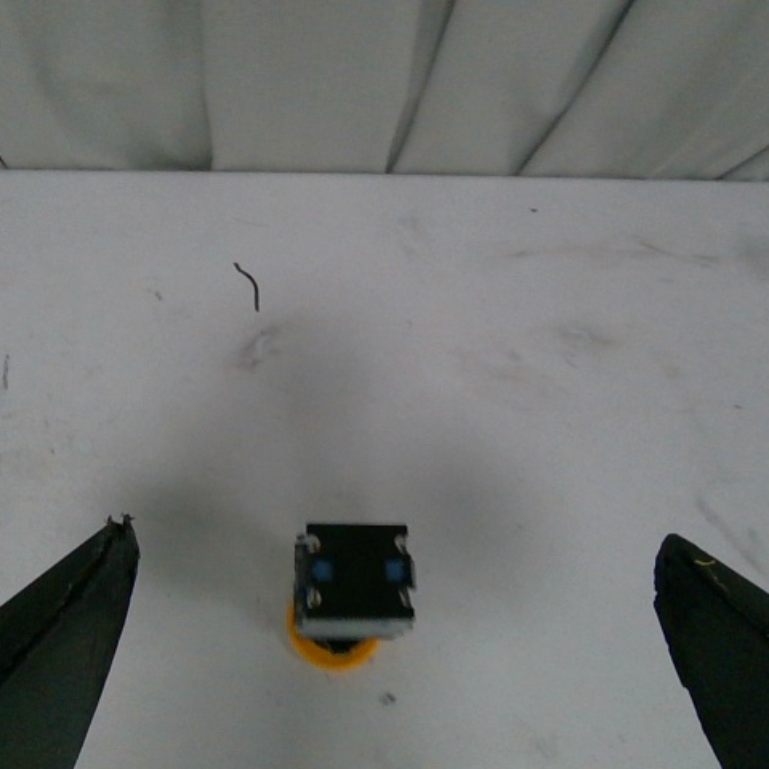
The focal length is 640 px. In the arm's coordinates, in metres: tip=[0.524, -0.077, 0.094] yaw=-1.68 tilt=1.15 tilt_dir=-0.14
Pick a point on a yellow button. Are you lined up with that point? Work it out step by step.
Yellow button: at (356, 590)
Where the gripper would land, going straight down: (307, 714)
Gap right in the image ≈ 0.008 m
Gap up in the image ≈ 0.021 m
Image right, in the arm's axes = (cos(yaw), sin(yaw)) = (cos(-1.68), sin(-1.68)) = (-0.109, -0.994)
Image up, in the arm's axes = (-sin(yaw), cos(yaw)) = (0.994, -0.109)
Move = gap right × image right + gap up × image up = 0.008 × (-0.109, -0.994) + 0.021 × (0.994, -0.109) = (0.020, -0.010) m
Target = tip + move = (0.524, -0.077) + (0.020, -0.010) = (0.544, -0.087) m
Distance to move = √(0.020² + (-0.010)²) = 0.022 m
Lined up (within 0.02 m)? 0.022 ≥ 0.02, so no
